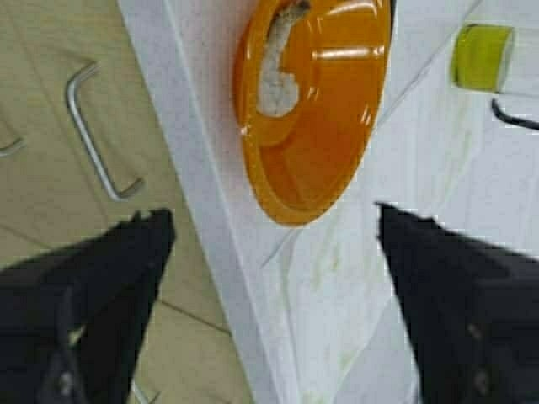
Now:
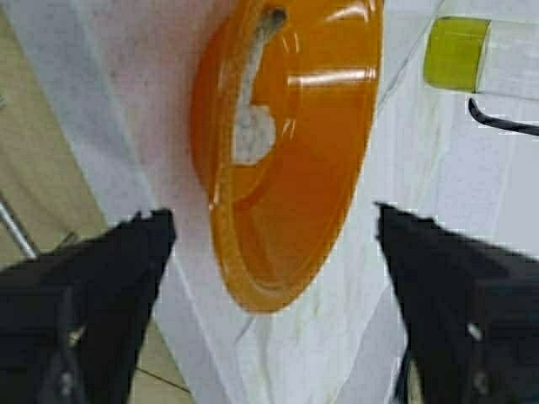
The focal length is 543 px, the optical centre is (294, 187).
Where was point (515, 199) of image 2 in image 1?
out of view
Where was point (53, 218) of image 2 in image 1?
[126, 165]
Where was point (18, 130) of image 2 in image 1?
[107, 90]
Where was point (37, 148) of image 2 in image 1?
[119, 105]
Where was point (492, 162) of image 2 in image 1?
[522, 165]
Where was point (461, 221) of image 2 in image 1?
[493, 223]
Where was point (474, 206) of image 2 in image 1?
[505, 209]
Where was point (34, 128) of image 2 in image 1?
[119, 88]
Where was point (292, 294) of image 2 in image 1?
[305, 219]
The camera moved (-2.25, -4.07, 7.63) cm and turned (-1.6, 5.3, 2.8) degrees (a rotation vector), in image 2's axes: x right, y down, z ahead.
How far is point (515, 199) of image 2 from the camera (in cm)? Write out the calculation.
Match in image 1: out of view, so can't triangulate
Depth ≈ 95.0 cm
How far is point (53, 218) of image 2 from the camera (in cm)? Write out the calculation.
Match in image 1: (126, 165)
Lens distortion: small
Without the rotation = (126, 165) rotated by (1.6, -5.3, -2.8) degrees = (68, 159)
Disparity in y = 159 − 218 = -59 px
Pixels from centre = 159 − 187 = -28 px
Depth = (focal length × move down − pixels from centre × move ahead) / disparity = (543 × (-4.07) − (-28) × 7.63) / (-59) = (-2210.01 − (-213.64)) / (-59) = -1996.37 / (-59) = 33.8 cm
